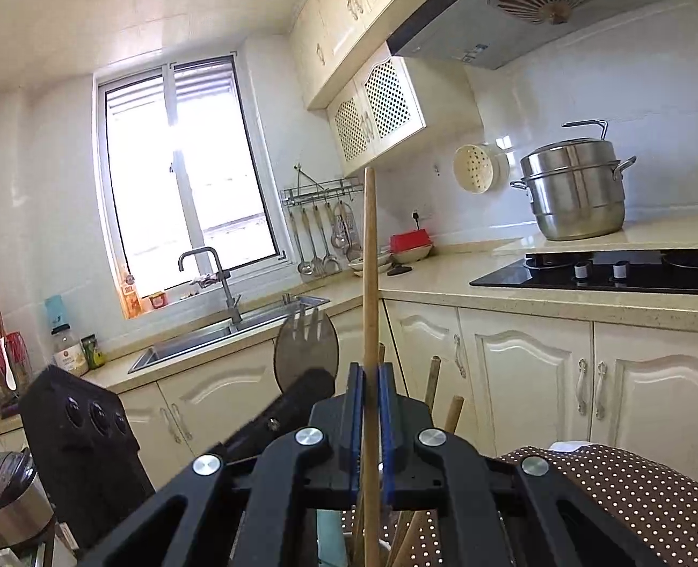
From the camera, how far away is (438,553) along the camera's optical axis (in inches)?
8.83

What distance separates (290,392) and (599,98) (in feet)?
3.701

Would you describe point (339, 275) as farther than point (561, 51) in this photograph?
Yes

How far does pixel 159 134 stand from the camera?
1415 mm

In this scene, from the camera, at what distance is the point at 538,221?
74.5cm

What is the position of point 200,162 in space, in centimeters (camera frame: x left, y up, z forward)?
(77.9, 62.3, 152.4)

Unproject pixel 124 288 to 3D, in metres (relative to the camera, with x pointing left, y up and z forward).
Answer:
(1.060, -0.016, 1.305)

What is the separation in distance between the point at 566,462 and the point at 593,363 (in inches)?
12.64

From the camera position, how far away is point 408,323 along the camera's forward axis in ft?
3.543

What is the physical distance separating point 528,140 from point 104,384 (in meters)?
1.699

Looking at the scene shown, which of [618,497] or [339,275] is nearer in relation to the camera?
[618,497]

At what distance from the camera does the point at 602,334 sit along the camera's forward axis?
463 mm

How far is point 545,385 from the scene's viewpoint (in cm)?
62.1

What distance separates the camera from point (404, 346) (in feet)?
3.807

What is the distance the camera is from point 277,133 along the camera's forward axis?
1.563 meters

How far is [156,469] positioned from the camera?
870 millimetres

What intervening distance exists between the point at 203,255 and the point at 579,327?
1.518 meters

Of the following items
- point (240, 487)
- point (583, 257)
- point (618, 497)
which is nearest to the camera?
point (240, 487)

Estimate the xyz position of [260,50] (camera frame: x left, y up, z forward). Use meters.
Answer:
(0.521, 1.309, 1.491)

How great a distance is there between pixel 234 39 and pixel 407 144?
122.5cm

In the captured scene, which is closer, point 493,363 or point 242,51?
point 493,363

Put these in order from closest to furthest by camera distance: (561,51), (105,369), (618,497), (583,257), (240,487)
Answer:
(240,487) → (618,497) → (583,257) → (561,51) → (105,369)

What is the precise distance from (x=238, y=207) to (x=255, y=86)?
2.193ft
